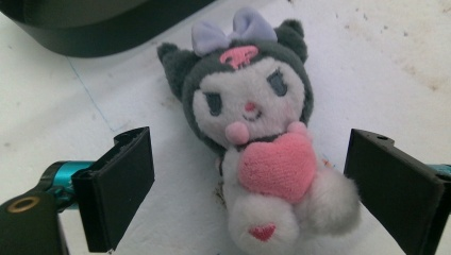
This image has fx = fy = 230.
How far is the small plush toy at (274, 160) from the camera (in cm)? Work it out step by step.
True size ≈ 9.7 cm
Endpoints: (228, 36), (303, 235)
Size in pixels = √((303 − 228)² + (235 − 36)²) = 213 px
Depth = focal length × true size ÷ size in pixels = 230 × 9.7 ÷ 213 = 10.5 cm
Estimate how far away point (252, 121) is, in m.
0.098
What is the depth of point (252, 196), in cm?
8.2
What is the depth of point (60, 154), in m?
0.151
